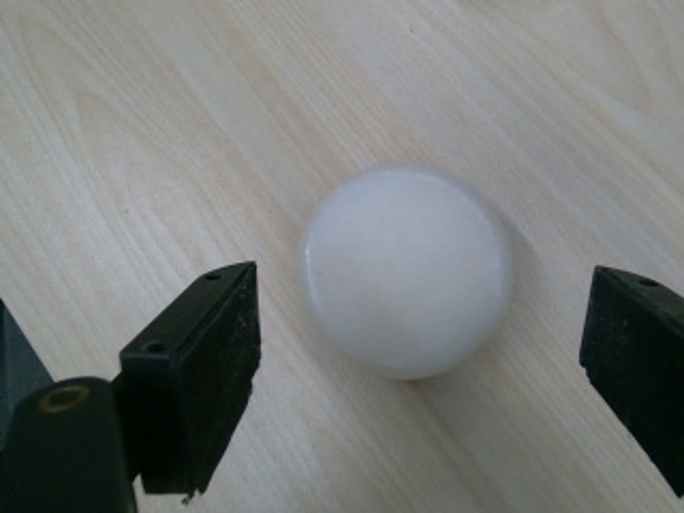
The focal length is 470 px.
- What gripper opening do I need for the white round soap bar, in cm?
- 6.1 cm
- What is the distance between the camera and the white round soap bar, in cm?
- 13.3 cm
